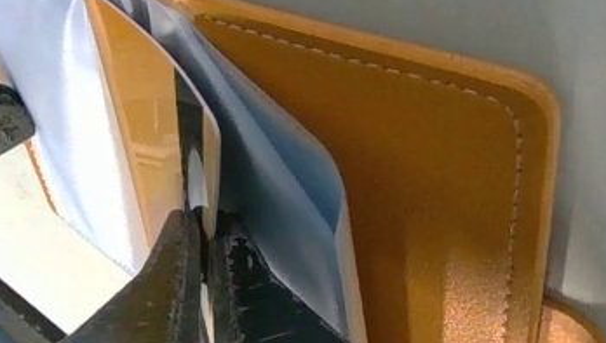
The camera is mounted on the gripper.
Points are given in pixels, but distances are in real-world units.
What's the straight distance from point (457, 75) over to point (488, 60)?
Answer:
approximately 0.4 centimetres
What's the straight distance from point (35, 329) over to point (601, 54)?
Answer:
approximately 33.9 centimetres
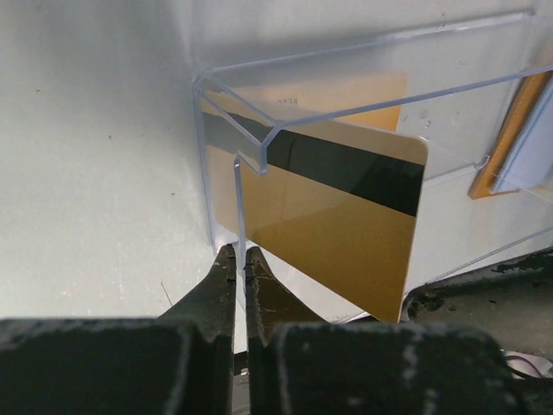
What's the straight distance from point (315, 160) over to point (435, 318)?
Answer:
approximately 5.5 centimetres
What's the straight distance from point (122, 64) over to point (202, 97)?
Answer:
approximately 3.1 centimetres
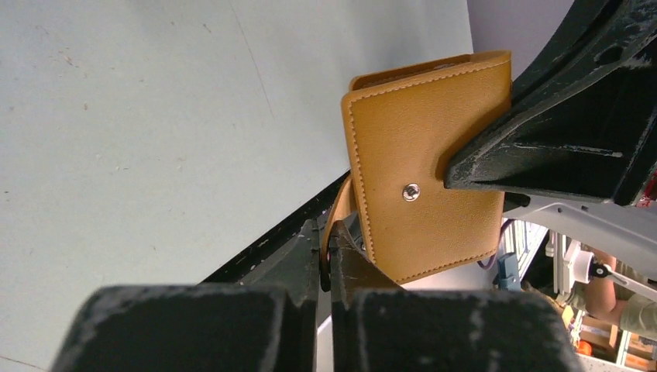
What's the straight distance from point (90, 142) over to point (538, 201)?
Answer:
approximately 40.8 centimetres
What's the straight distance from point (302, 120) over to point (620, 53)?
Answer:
approximately 25.7 centimetres
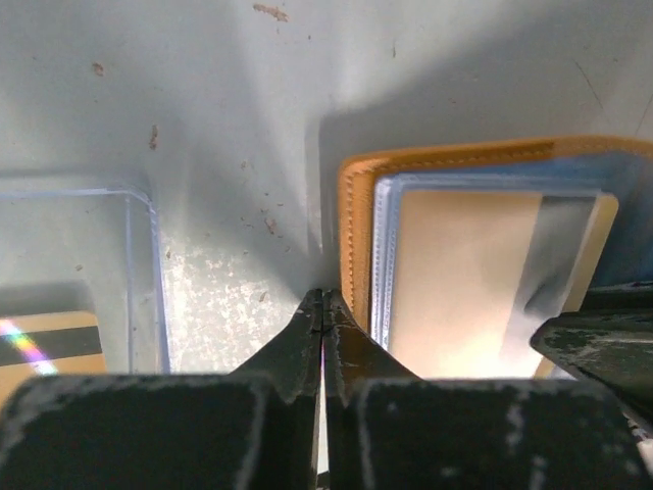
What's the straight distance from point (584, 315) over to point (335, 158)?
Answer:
approximately 8.2 centimetres
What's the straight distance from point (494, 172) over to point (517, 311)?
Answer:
approximately 5.1 centimetres
